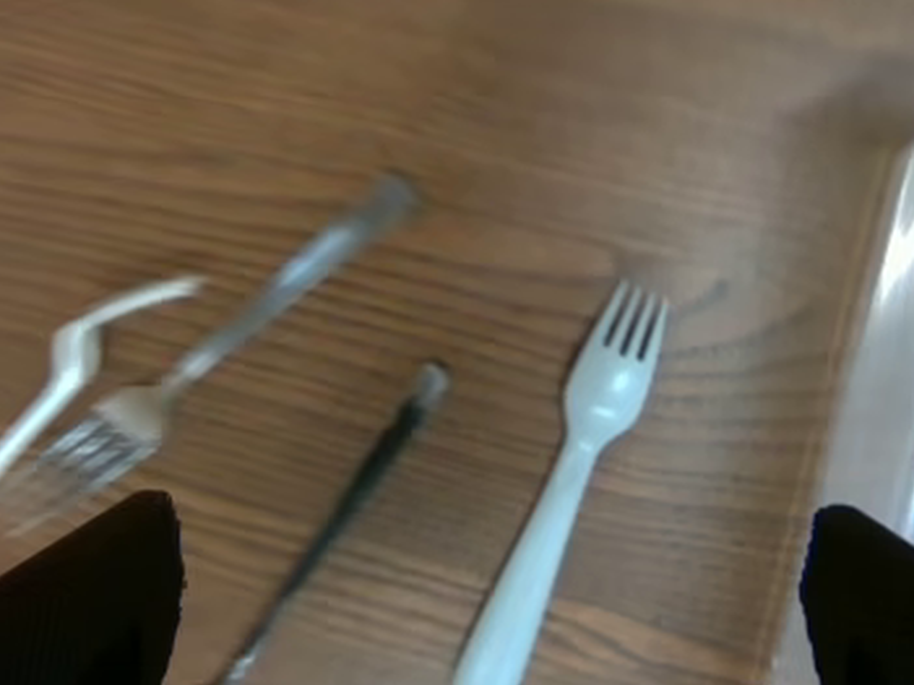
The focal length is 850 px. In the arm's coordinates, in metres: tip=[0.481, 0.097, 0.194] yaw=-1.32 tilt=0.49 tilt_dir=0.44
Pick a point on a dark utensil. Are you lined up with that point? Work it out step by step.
Dark utensil: at (376, 467)
Spot straight below the gripper: (551, 347)
Offset right in the picture ≈ -0.061 m
Offset up in the picture ≈ -0.044 m
Picture right, in the arm's axes = (cos(yaw), sin(yaw)) = (cos(-1.32), sin(-1.32)) = (0.248, -0.969)
Picture up, in the arm's axes = (-sin(yaw), cos(yaw)) = (0.969, 0.248)
Move = offset right * picture right + offset up * picture up = -0.061 * (0.248, -0.969) + (-0.044) * (0.969, 0.248) = (-0.058, 0.048) m
Goal = tip + move = (0.481, 0.097) + (-0.058, 0.048) = (0.423, 0.145) m
Length of the move = sqrt((-0.058)^2 + 0.048^2) = 0.075 m
Lined up (within 0.02 m)? 0.075 >= 0.02, so no
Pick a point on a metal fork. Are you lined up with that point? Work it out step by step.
Metal fork: at (225, 350)
Spot straight below the gripper: (551, 347)
Offset right in the picture ≈ -0.118 m
Offset up in the picture ≈ -0.004 m
Picture right, in the arm's axes = (cos(yaw), sin(yaw)) = (cos(-1.32), sin(-1.32)) = (0.248, -0.969)
Picture up, in the arm's axes = (-sin(yaw), cos(yaw)) = (0.969, 0.248)
Move = offset right * picture right + offset up * picture up = -0.118 * (0.248, -0.969) + (-0.004) * (0.969, 0.248) = (-0.033, 0.113) m
Goal = tip + move = (0.481, 0.097) + (-0.033, 0.113) = (0.448, 0.210) m
Length of the move = sqrt((-0.033)^2 + 0.113^2) = 0.118 m
Lined up (within 0.02 m)? 0.118 >= 0.02, so no
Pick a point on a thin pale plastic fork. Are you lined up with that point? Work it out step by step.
Thin pale plastic fork: at (19, 436)
Spot straight below the gripper: (551, 347)
Offset right in the picture ≈ -0.198 m
Offset up in the picture ≈ -0.038 m
Picture right, in the arm's axes = (cos(yaw), sin(yaw)) = (cos(-1.32), sin(-1.32)) = (0.248, -0.969)
Picture up, in the arm's axes = (-sin(yaw), cos(yaw)) = (0.969, 0.248)
Move = offset right * picture right + offset up * picture up = -0.198 * (0.248, -0.969) + (-0.038) * (0.969, 0.248) = (-0.086, 0.182) m
Goal = tip + move = (0.481, 0.097) + (-0.086, 0.182) = (0.395, 0.279) m
Length of the move = sqrt((-0.086)^2 + 0.182^2) = 0.201 m
Lined up (within 0.02 m)? 0.201 >= 0.02, so no
